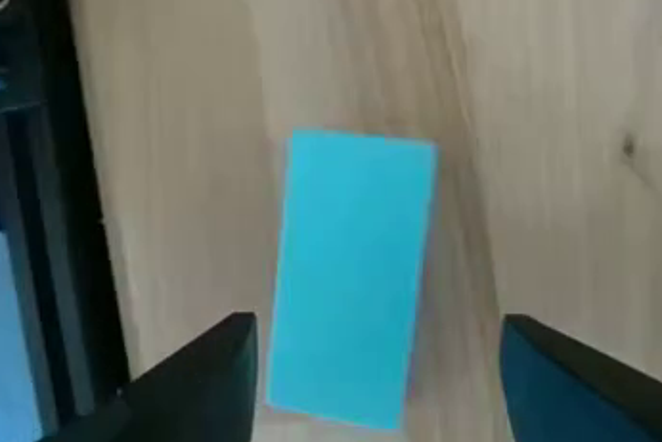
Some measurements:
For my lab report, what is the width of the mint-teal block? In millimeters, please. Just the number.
30
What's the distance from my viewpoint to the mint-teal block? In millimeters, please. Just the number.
129
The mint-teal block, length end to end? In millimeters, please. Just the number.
61
